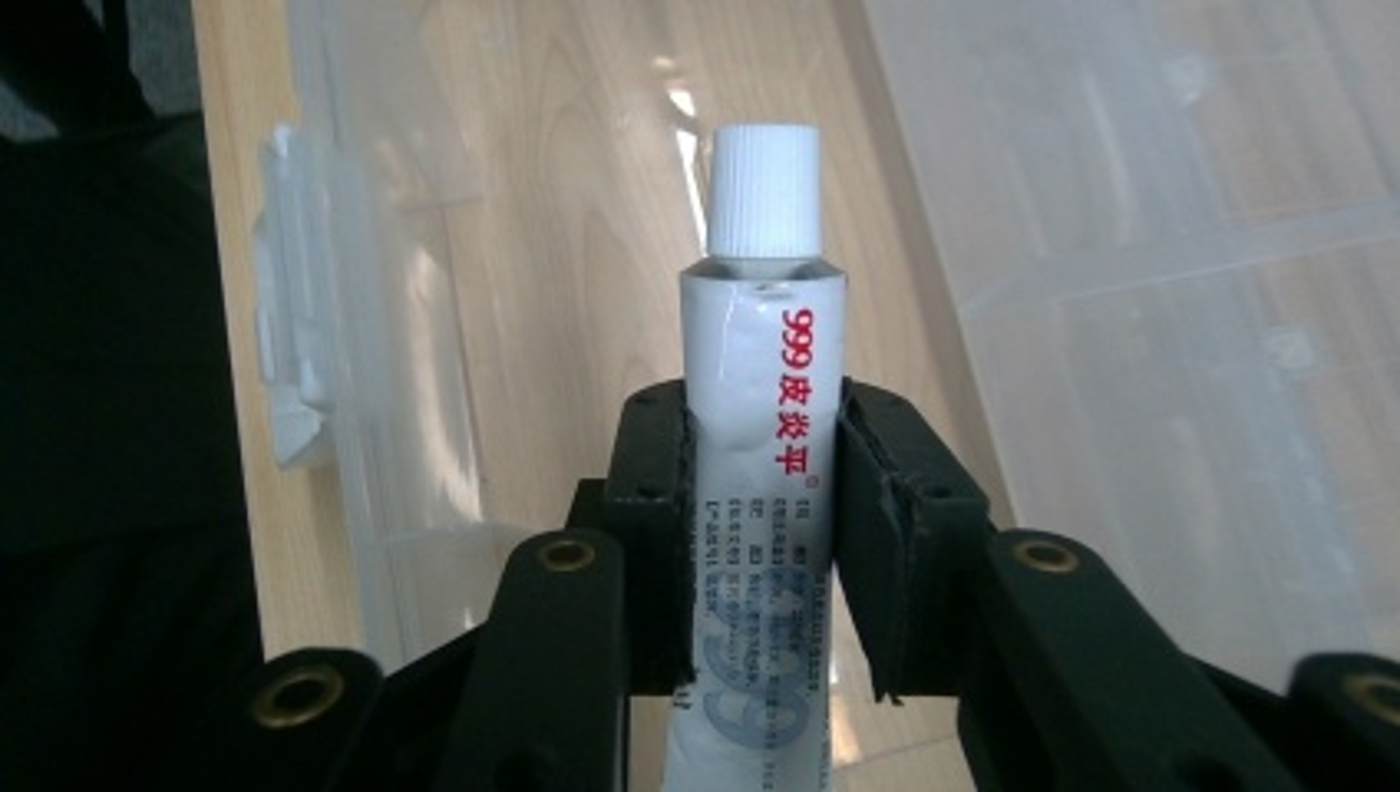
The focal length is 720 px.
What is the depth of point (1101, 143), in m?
0.280
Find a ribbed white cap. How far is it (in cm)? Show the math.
Pixel: (764, 166)
Endpoints: (764, 127), (764, 255)
Apparent span = 255 - 127 = 128 px
Actual span ~ 1.6 cm
Distance = focal length * actual span / apparent span = 720 * 1.6 / 128 = 9.0 cm
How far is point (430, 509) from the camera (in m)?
0.230
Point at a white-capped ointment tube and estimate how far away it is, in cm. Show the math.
Pixel: (761, 292)
Endpoints: (698, 457), (834, 461)
Apparent span = sqrt((834 - 698)**2 + (461 - 457)**2) = 136 px
Actual span ~ 1.7 cm
Distance = focal length * actual span / apparent span = 720 * 1.7 / 136 = 9.0 cm
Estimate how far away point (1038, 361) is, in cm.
25.8
